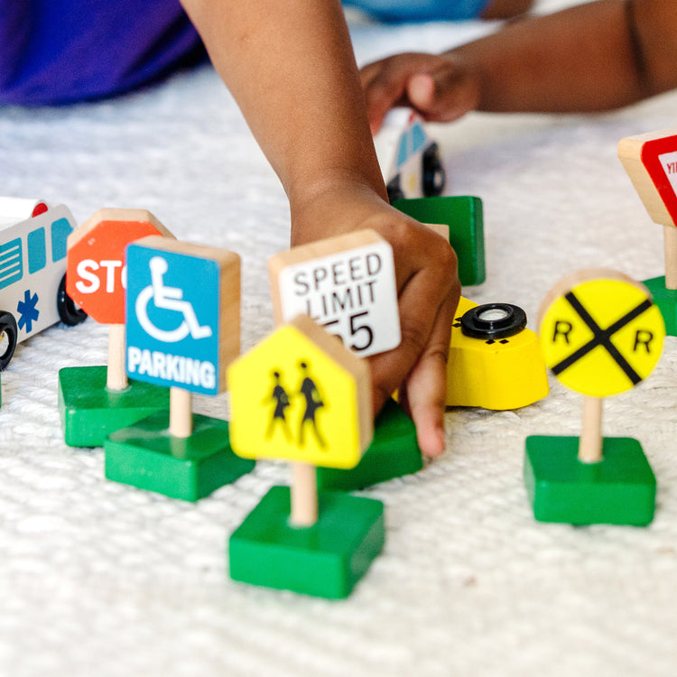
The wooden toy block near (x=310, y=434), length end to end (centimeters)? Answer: Somewhere around 8.8 cm.
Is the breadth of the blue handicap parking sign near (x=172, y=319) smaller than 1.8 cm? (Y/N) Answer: N
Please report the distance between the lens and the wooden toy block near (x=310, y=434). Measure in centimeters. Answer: That's 44.3 cm.
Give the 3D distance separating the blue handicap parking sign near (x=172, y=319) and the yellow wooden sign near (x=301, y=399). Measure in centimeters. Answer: Around 7.5 cm.
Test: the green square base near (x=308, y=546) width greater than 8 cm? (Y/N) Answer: N
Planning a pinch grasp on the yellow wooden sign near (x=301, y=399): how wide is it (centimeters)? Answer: About 4.9 cm across.
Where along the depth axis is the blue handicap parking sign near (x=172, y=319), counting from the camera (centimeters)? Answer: The blue handicap parking sign near (x=172, y=319) sits about 49.5 cm away.
